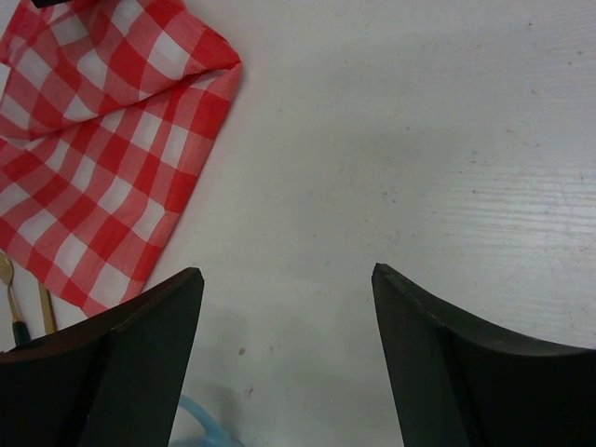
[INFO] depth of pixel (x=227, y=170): 28.7cm
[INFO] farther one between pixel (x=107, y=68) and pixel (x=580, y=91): pixel (x=107, y=68)
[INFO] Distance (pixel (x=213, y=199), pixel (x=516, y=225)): 20.7cm
